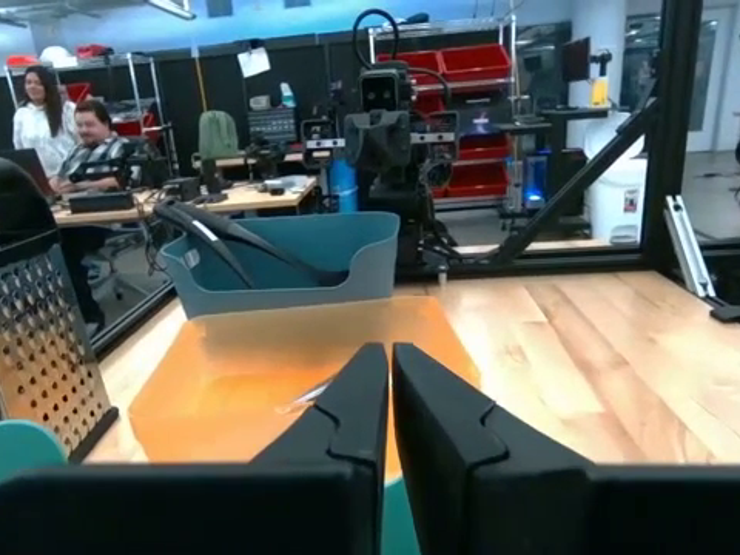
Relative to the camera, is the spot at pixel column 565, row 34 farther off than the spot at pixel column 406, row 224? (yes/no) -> Yes
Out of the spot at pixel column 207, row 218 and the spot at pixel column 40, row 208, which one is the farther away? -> The spot at pixel column 207, row 218
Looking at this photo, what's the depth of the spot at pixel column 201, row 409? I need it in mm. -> Approx. 462 mm
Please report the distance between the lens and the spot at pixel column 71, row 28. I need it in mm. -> Approx. 3959 mm
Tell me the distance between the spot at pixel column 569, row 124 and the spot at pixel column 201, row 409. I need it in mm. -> Approx. 3892 mm
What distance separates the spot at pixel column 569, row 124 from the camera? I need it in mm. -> Approx. 3766 mm
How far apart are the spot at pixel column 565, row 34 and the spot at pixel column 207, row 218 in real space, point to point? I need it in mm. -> Approx. 3950 mm
